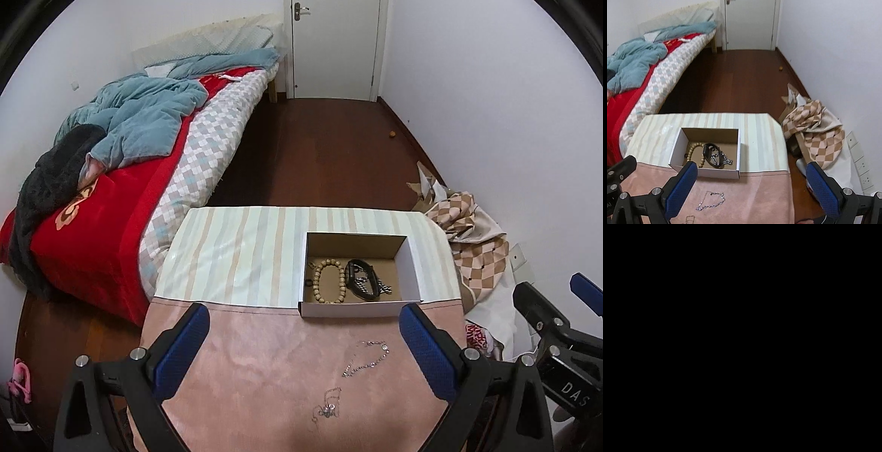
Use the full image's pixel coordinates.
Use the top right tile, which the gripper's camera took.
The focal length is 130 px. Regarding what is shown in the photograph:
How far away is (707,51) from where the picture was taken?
7.154 feet

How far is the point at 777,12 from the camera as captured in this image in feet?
5.512

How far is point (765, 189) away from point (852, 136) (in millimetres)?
634

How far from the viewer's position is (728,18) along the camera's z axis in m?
1.776

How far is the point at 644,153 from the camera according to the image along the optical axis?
36.2 cm

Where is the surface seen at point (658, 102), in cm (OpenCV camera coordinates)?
(-44.9, -6.1, 59.4)

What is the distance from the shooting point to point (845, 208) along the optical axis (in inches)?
1.65

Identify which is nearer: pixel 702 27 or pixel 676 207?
pixel 676 207

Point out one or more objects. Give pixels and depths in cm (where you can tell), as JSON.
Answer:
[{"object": "silver chain", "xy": [711, 201]}, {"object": "cardboard box", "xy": [707, 171], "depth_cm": 28.7}, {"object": "pink cloth", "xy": [752, 216], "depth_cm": 25.1}]

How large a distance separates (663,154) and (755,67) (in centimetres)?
157.4

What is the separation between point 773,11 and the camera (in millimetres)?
1680

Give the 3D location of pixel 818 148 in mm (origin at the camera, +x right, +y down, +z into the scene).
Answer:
(408, 196, 641)

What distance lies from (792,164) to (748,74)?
44.95 inches

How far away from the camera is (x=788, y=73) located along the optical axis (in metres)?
1.613

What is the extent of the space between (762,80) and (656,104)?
3.737ft

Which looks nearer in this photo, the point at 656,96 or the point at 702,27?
the point at 656,96

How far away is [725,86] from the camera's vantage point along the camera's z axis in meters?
1.379

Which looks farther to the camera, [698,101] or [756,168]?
[698,101]
